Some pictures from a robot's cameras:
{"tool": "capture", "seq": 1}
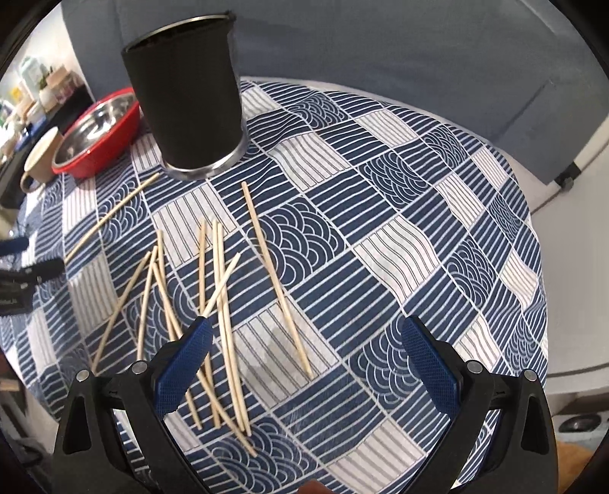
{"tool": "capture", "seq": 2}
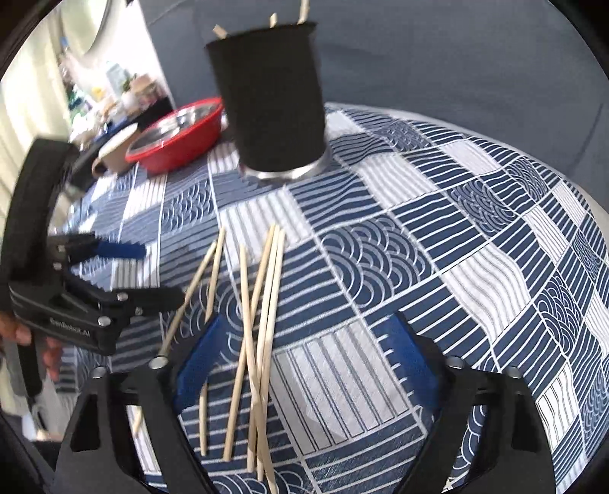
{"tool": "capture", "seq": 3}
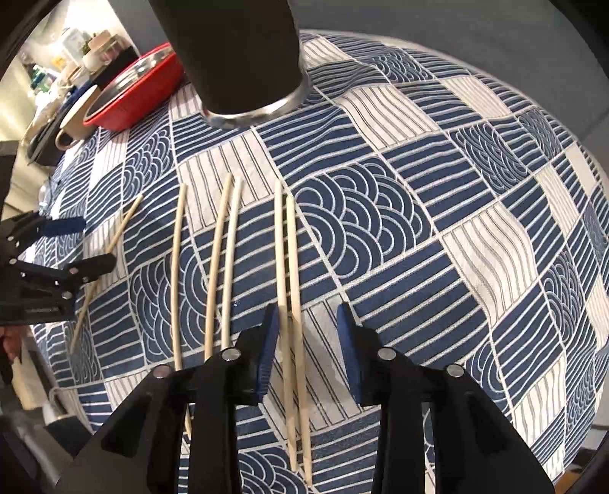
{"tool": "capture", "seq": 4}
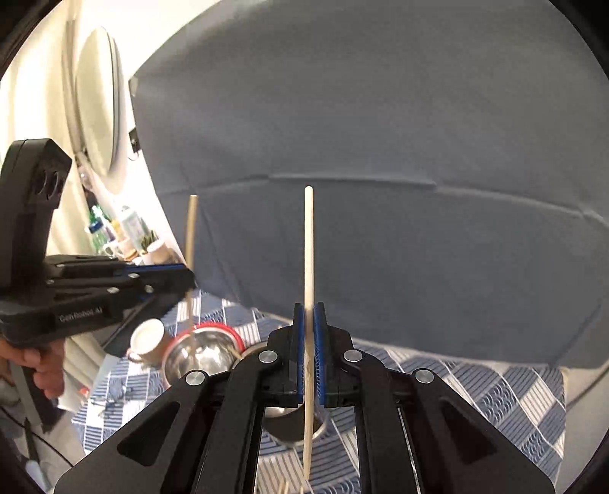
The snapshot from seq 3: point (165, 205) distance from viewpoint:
16.7 centimetres.
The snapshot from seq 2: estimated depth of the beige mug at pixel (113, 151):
29.5 centimetres.
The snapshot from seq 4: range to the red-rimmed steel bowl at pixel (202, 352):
42.9 centimetres.
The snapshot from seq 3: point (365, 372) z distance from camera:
6.9 centimetres.
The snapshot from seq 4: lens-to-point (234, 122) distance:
28.3 centimetres.
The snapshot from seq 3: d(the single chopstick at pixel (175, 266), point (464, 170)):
23.1 centimetres.
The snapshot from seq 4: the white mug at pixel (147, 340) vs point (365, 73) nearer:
Point (365, 73).
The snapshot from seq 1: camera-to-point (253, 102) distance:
29.6 centimetres.
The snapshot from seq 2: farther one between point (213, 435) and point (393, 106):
Point (393, 106).
